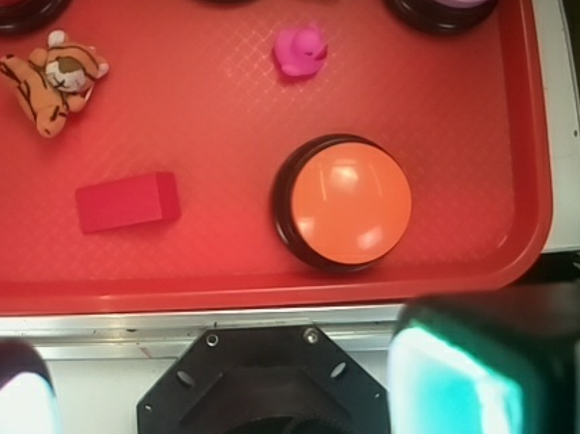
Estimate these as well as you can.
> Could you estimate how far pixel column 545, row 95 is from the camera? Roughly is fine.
32 cm.
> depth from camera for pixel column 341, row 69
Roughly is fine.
30 cm.
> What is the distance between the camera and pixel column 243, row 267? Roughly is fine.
29 cm.
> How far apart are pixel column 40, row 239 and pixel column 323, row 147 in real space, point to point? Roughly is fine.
19 cm.
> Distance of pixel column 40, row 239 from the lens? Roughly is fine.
26 cm.
